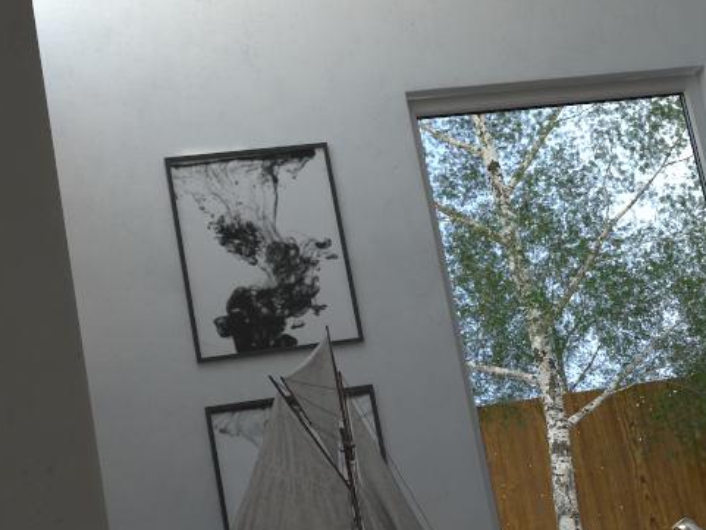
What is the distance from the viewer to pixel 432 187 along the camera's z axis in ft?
12.6

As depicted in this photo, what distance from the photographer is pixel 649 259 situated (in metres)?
3.96

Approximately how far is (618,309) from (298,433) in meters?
1.32

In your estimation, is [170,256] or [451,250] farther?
[451,250]

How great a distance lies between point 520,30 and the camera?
3.94 meters

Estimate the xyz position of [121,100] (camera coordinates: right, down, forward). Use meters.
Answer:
(-0.65, -0.46, 3.56)

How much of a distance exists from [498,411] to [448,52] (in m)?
1.07

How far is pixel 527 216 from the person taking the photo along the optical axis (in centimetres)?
390

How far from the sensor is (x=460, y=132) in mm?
3908

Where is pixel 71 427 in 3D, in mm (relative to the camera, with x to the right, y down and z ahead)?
(-350, 201, 1554)

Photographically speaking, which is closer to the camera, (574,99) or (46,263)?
(46,263)

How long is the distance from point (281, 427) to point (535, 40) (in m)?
1.60

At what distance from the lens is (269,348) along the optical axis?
137 inches

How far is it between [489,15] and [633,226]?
771mm

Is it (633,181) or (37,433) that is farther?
(633,181)

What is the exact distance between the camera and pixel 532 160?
155 inches

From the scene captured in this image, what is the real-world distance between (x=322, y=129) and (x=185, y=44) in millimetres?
457

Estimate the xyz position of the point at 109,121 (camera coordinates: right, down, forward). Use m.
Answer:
(-0.68, -0.40, 3.54)

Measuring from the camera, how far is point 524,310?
3820mm

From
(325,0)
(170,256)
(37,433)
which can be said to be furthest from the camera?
(325,0)

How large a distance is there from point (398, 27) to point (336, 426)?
4.48 ft

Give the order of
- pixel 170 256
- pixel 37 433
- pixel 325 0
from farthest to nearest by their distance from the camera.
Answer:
1. pixel 325 0
2. pixel 170 256
3. pixel 37 433

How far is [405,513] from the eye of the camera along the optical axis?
9.90ft
